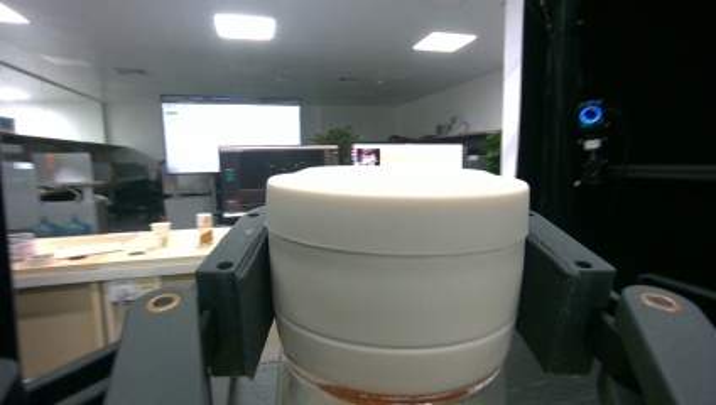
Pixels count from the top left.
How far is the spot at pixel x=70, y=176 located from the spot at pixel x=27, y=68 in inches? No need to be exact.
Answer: It's about 57 inches.
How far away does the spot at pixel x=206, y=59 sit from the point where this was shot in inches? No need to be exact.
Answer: Estimated at 178 inches.
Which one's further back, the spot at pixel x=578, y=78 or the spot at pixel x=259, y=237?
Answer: The spot at pixel x=578, y=78, it's more distant.
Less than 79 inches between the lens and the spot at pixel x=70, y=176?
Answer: No.
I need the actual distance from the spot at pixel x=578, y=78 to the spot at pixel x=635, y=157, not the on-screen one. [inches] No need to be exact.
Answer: Around 11 inches.
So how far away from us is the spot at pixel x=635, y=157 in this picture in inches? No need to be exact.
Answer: 40 inches from the camera.
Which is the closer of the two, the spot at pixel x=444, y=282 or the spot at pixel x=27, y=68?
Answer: It looks like the spot at pixel x=444, y=282 is nearer.
